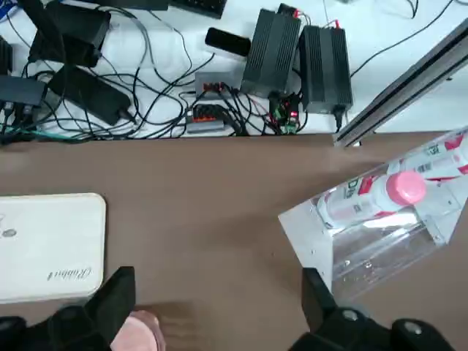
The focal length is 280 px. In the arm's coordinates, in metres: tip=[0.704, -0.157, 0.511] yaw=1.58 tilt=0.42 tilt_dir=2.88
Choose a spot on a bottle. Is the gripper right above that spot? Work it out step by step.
Bottle: at (360, 200)
Spot straight below the gripper: (209, 263)
Error right in the image ≈ 0.195 m
Error up in the image ≈ 0.083 m
Image right, in the arm's axes = (cos(yaw), sin(yaw)) = (cos(1.58), sin(1.58)) = (-0.009, 1.000)
Image up, in the arm's axes = (-sin(yaw), cos(yaw)) = (-1.000, -0.009)
Move = error right × image right + error up × image up = 0.195 × (-0.009, 1.000) + 0.083 × (-1.000, -0.009) = (-0.085, 0.194) m
New position = tip + move = (0.704, -0.157) + (-0.085, 0.194) = (0.619, 0.037) m
Distance to move = √((-0.085)² + 0.194²) = 0.212 m
Lined up (within 0.02 m)? 0.212 ≥ 0.02, so no
